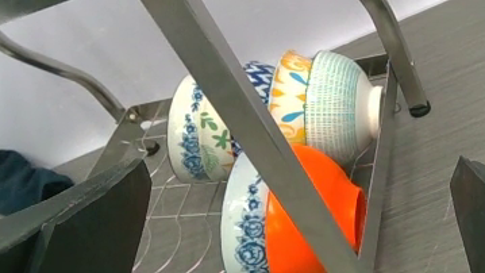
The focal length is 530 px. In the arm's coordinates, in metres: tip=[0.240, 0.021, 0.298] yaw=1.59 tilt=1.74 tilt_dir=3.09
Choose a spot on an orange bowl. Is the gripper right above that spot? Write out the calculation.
Orange bowl: at (293, 264)
Going straight down, the gripper lands: below the picture
Error right in the picture ≈ -0.095 m
Error up in the picture ≈ 0.114 m
Picture right, in the arm's axes = (cos(yaw), sin(yaw)) = (cos(1.59), sin(1.59)) = (-0.019, 1.000)
Picture up, in the arm's axes = (-sin(yaw), cos(yaw)) = (-1.000, -0.019)
Move = error right · picture right + error up · picture up = -0.095 · (-0.019, 1.000) + 0.114 · (-1.000, -0.019) = (-0.112, -0.097) m
New position = tip + move = (0.240, 0.021) + (-0.112, -0.097) = (0.128, -0.076) m
Length of the move = √((-0.112)² + (-0.097)²) = 0.148 m
Lined up (within 0.02 m)? 0.148 ≥ 0.02, so no
